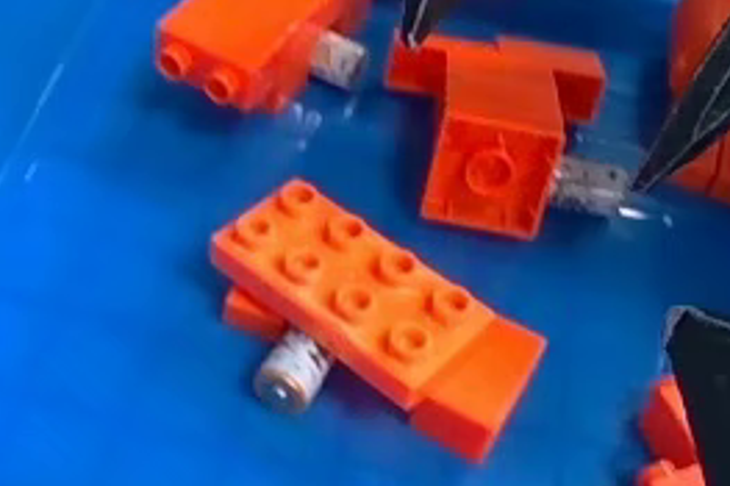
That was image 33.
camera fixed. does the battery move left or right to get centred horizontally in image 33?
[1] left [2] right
[1]
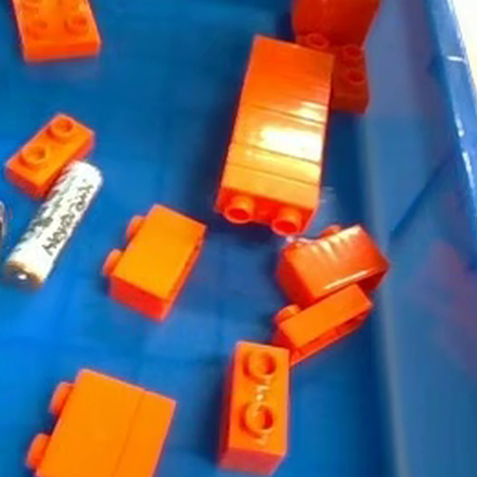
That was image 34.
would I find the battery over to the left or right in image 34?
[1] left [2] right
[1]
